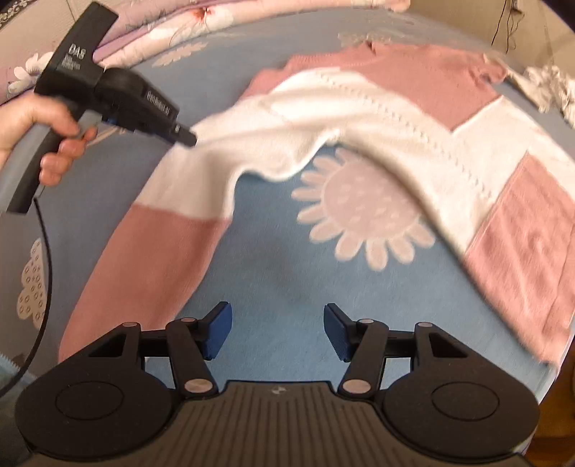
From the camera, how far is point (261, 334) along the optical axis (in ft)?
0.62

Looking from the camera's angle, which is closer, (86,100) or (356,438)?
(356,438)

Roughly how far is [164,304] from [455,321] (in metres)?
0.24

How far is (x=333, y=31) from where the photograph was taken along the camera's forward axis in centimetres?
49.8

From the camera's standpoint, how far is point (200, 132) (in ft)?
0.95

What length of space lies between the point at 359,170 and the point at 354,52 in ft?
1.07

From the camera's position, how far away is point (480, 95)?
1.081 ft

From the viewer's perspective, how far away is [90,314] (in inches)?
7.91

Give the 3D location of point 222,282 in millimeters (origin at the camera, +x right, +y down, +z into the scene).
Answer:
(-45, 29, 211)

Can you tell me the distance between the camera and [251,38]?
0.50 m

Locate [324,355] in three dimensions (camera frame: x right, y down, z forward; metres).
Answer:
(0.033, 0.078, 0.179)

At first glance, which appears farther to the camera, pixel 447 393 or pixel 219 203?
pixel 219 203

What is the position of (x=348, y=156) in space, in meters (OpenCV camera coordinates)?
(0.073, -0.093, 0.264)

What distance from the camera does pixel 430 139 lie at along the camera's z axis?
26.5 centimetres

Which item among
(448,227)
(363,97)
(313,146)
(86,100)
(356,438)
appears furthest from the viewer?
(363,97)

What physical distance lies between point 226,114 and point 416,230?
9.90 inches

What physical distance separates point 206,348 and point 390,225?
19.1cm

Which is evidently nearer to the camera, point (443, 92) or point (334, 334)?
point (334, 334)

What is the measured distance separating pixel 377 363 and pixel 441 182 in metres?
0.24

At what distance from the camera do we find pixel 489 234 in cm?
20.5

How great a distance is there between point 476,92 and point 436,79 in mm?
90

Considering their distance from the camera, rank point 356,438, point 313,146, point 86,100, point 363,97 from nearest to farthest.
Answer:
1. point 356,438
2. point 86,100
3. point 313,146
4. point 363,97

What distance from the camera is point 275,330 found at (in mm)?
191
